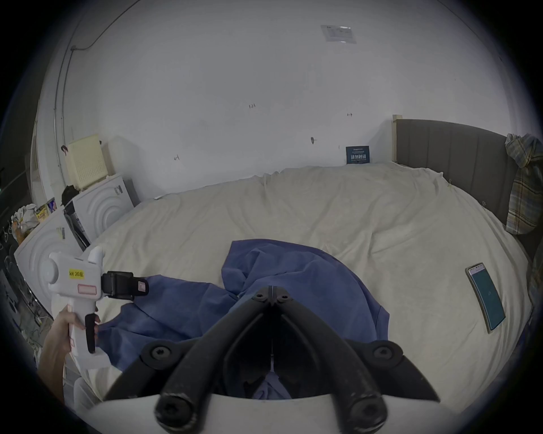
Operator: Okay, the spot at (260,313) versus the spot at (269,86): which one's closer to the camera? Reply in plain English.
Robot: The spot at (260,313), by the look of it.
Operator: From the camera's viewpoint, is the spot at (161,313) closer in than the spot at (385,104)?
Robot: yes
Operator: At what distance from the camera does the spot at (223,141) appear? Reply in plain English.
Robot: That's 96.9 cm.
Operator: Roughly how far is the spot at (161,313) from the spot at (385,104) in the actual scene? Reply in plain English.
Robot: Somewhere around 144.7 cm.
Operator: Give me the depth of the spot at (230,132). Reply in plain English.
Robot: It's about 93.7 cm away.
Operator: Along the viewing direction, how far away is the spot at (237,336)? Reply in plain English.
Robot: The camera is 5.7 cm from the spot at (237,336).
